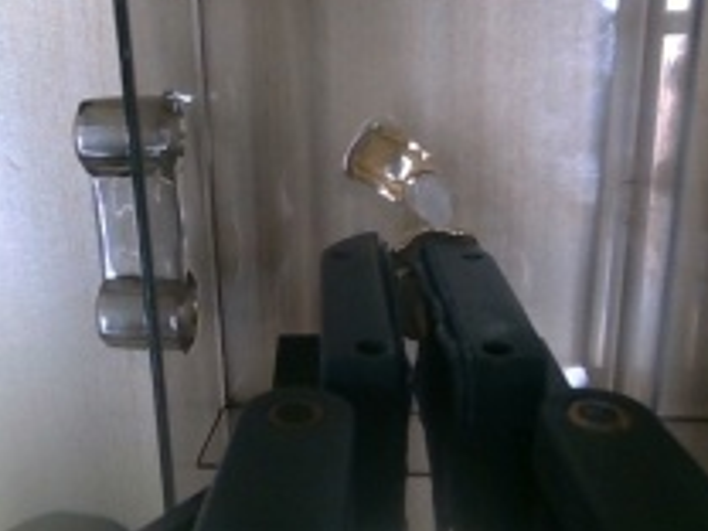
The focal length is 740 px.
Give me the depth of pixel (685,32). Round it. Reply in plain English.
Depth: 10 centimeters.

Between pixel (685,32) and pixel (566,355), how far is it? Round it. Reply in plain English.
About 5 centimeters, straight-line.

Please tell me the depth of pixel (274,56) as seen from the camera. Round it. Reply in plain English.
11 centimeters.

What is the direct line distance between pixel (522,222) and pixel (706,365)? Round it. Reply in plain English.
That's roughly 4 centimeters.

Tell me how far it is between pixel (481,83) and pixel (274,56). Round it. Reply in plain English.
About 3 centimeters apart.

